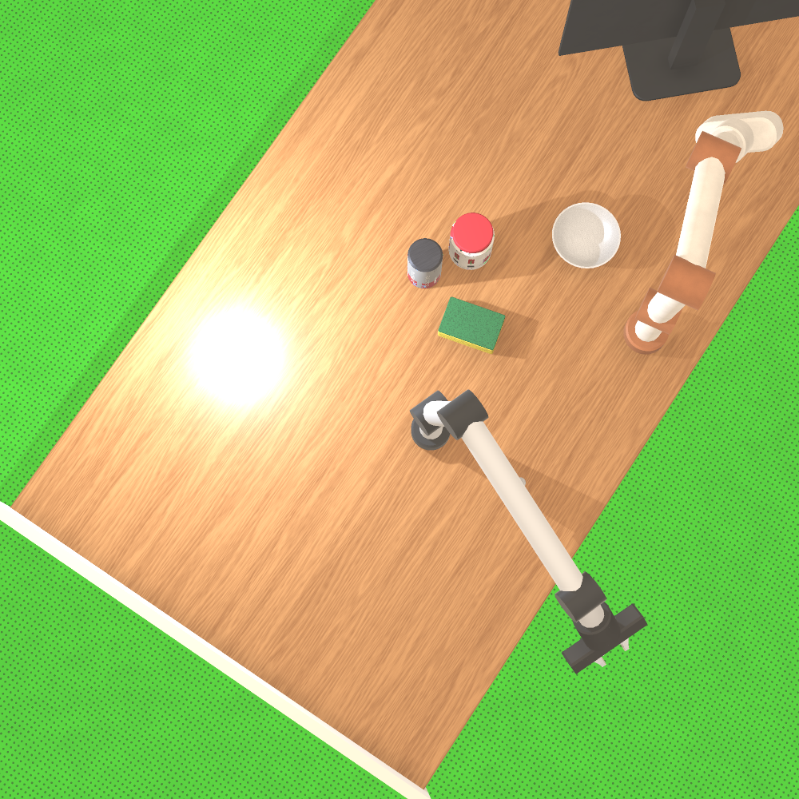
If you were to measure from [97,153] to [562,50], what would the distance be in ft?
5.081

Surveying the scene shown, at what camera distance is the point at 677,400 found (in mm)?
3919

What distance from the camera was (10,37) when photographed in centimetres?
411.2

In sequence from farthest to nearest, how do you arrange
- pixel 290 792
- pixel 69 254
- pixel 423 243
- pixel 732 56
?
pixel 69 254
pixel 290 792
pixel 732 56
pixel 423 243

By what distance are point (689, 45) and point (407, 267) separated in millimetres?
694

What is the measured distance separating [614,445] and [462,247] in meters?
0.475

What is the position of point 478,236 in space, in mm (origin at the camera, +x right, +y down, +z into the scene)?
(148, -307, 2899)

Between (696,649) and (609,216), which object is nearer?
(609,216)

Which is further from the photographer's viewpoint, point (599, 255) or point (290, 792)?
point (290, 792)

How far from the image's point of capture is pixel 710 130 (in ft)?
8.631

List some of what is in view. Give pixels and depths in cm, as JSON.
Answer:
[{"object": "bowl", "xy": [586, 235], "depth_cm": 301.7}, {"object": "jar", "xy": [471, 240], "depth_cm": 289.7}]

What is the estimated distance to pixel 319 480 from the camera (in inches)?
115.04

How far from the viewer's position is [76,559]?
8.666 ft

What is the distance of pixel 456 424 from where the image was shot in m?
2.458

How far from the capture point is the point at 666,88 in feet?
10.082

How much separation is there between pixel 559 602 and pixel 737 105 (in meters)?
1.151

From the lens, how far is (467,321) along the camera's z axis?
2945 millimetres

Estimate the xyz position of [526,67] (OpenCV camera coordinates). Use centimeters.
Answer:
(25.5, -66.5, 309.2)
